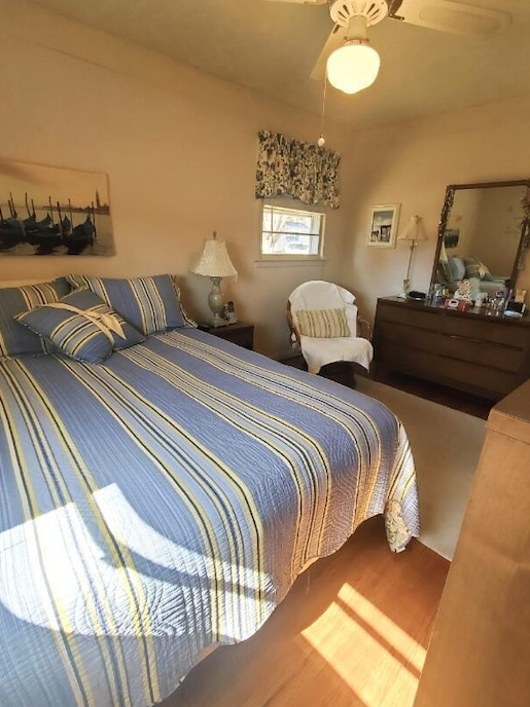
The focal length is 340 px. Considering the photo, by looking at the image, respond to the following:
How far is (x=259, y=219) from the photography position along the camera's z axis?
3.18m

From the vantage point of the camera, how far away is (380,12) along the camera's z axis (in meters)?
1.36

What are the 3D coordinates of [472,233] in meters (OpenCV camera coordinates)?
(1.85, -1.06, 3.00)

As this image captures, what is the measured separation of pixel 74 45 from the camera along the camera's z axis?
6.82 feet

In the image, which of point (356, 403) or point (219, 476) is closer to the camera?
point (219, 476)

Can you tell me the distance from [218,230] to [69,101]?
4.01ft

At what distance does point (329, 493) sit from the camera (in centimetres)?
105

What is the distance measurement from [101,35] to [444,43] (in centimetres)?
203

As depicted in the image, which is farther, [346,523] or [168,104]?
[168,104]

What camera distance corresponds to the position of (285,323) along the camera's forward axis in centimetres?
365

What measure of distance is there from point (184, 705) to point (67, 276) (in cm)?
212

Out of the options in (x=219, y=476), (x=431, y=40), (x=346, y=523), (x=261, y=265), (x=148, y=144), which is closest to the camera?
(x=219, y=476)

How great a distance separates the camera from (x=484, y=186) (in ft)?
9.44

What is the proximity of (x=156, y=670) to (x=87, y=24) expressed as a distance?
119 inches

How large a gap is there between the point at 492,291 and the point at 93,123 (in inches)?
129

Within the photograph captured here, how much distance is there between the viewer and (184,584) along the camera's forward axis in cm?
73

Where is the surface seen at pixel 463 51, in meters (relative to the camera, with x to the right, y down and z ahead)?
(1.20, -1.82, 2.06)

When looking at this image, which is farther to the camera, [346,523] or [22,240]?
[22,240]

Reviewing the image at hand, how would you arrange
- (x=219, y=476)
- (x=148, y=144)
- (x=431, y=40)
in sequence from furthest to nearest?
(x=148, y=144)
(x=431, y=40)
(x=219, y=476)

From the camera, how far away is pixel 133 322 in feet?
7.04

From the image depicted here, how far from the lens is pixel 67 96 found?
83.6 inches

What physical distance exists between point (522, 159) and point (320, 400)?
2.90 m

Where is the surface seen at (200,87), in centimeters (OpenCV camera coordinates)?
(-47, -195, 259)
